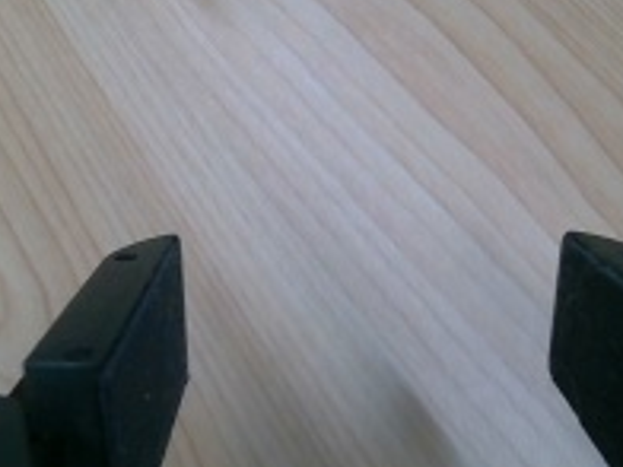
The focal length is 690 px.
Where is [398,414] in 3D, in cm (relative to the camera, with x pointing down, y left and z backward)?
(3.4, -1.7, -13.0)

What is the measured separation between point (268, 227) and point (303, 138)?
0.076 ft

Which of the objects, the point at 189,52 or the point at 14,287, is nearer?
the point at 14,287

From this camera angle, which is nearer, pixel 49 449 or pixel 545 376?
pixel 49 449

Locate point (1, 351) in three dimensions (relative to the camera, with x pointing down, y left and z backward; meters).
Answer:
(0.021, 0.056, -0.125)

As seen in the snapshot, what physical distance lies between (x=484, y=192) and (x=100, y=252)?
83mm

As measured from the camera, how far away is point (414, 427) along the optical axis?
130mm

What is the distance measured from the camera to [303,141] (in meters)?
0.152

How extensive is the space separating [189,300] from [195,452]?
0.094ft

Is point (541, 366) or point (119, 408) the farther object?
point (541, 366)

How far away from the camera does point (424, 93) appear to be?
0.162 meters

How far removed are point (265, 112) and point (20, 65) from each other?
0.054 meters

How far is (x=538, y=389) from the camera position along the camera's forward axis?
0.136 m

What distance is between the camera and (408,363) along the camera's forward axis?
135 mm

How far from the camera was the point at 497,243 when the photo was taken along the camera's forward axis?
0.487ft

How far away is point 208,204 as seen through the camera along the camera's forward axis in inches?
5.62

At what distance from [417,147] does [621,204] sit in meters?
0.049

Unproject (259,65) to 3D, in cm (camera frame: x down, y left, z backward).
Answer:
(-3.9, 1.2, -15.9)

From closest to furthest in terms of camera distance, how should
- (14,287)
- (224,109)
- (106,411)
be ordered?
(106,411) < (14,287) < (224,109)

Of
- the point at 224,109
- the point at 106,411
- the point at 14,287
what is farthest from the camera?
the point at 224,109

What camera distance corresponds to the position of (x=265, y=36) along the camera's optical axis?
6.40 inches

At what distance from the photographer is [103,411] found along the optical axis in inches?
2.62

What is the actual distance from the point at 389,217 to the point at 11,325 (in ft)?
0.254
